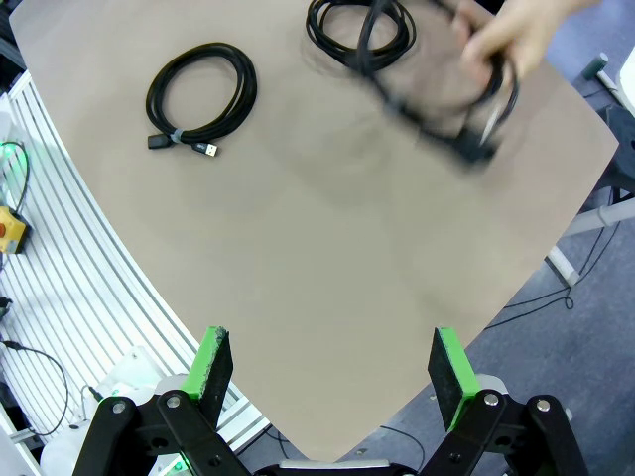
1. What depth would a depth sensor at the camera report for the point at (x=362, y=231), in centimetres? Tell me briefly.
38.8 cm, roughly.
2. How far is the point at (x=362, y=254) located from the point at (x=362, y=231), in centimetres? Tell me briefly.
Roughly 2.5 cm.
3. 60 cm: is the point at (x=318, y=134) farther than that from the camera?
no
4. From the camera's point of view, is the point at (x=164, y=283) more than 20 cm away?
yes
